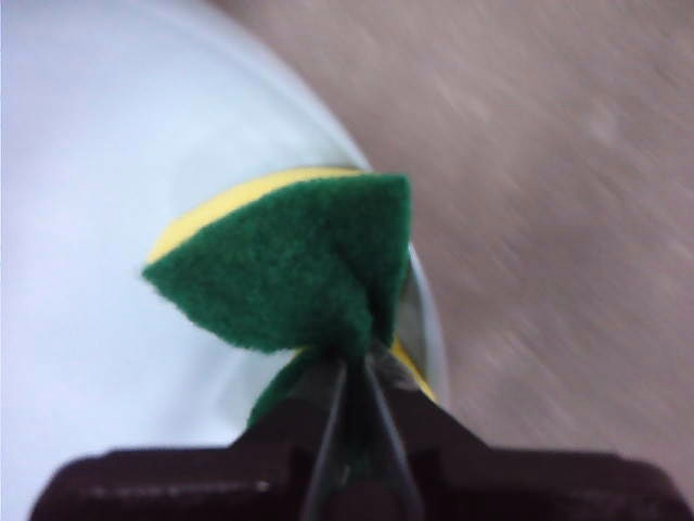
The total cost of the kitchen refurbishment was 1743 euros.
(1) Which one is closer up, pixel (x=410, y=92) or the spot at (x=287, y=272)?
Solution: the spot at (x=287, y=272)
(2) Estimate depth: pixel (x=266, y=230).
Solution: about 123 mm
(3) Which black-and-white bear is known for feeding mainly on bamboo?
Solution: The giant panda
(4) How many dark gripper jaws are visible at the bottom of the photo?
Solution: Two dark gripper jaws are visible.
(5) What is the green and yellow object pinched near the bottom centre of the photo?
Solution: A sponge
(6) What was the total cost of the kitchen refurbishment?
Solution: The total cost of the kitchen refurbishment was 1743 euros.
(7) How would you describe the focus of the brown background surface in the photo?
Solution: Blurred and out of focus
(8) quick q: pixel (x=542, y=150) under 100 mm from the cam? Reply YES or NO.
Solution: NO
